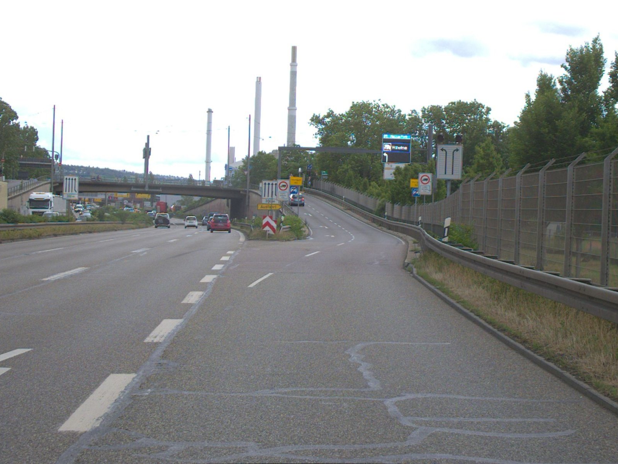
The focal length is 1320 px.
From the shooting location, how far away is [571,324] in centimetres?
1503

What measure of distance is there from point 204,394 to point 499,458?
3281 millimetres

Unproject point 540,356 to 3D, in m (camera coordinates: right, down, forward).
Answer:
(2.32, 1.23, 13.29)

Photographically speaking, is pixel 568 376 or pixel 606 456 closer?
pixel 606 456

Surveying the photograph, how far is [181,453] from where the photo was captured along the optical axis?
804 cm

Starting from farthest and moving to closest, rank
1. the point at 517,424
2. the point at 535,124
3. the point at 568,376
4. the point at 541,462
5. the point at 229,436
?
the point at 535,124, the point at 568,376, the point at 517,424, the point at 229,436, the point at 541,462

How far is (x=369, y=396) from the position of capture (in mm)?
10524

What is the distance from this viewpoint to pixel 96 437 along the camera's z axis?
28.1 ft

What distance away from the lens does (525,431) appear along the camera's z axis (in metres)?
9.01

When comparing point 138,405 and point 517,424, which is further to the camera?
point 138,405

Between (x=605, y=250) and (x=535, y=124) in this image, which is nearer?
(x=605, y=250)

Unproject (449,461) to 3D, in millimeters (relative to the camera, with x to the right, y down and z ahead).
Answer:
(832, 1355, 7885)

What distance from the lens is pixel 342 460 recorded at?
7.77m

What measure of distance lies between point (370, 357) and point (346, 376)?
1.62 meters

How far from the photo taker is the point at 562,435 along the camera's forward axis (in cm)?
882

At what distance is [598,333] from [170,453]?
725cm

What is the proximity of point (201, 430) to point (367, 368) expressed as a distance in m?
3.79

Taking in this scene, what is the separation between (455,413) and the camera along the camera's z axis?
9716 millimetres

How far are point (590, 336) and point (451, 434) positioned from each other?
17.6 ft

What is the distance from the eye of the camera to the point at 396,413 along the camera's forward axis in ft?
31.8

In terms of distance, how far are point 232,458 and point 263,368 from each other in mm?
4438

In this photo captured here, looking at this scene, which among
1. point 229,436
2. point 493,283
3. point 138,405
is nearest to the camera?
point 229,436

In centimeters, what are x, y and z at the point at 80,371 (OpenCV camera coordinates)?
(-207, 125, 1198)
